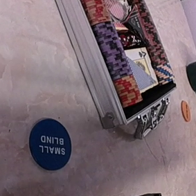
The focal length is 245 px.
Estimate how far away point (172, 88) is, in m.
0.407
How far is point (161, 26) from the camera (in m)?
0.556
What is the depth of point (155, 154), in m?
0.385
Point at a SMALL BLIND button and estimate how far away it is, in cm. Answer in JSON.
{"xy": [50, 144], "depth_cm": 22.6}
